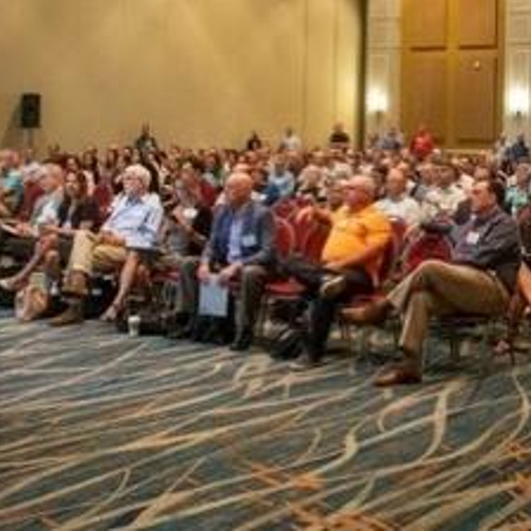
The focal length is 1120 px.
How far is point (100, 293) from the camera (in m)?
8.234
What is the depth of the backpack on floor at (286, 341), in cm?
678.1
